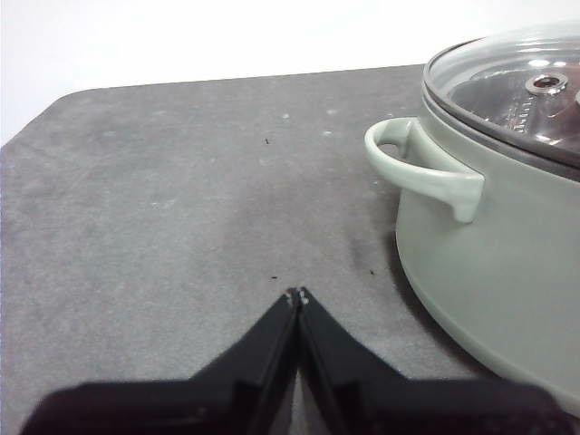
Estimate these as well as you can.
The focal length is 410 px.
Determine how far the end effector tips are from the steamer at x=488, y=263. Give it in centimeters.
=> 10.6 cm
